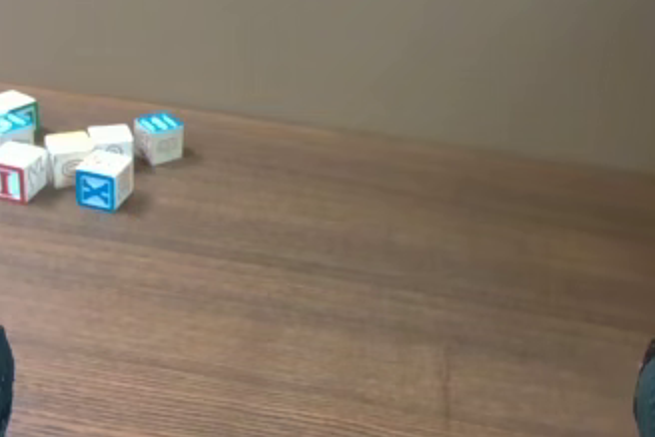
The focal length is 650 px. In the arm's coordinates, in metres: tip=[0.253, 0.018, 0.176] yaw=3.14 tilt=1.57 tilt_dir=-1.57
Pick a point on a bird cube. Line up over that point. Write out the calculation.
Bird cube: pixel (18, 160)
Where the gripper would land: below the picture
Offset right in the picture ≈ -0.195 m
Offset up in the picture ≈ 0.327 m
Picture right, in the arm's axes = (cos(yaw), sin(yaw)) = (cos(3.14), sin(3.14)) = (-1.000, 0.002)
Picture up, in the arm's axes = (-sin(yaw), cos(yaw)) = (-0.002, -1.000)
Move = offset right × picture right + offset up × picture up = -0.195 × (-1.000, 0.002) + 0.327 × (-0.002, -1.000) = (0.194, -0.327) m
New position = tip + move = (0.253, 0.018) + (0.194, -0.327) = (0.447, -0.309) m
Distance to move = √(0.194² + (-0.327)²) = 0.380 m
Lined up already (within 0.02 m)? 0.380 ≥ 0.02, so no
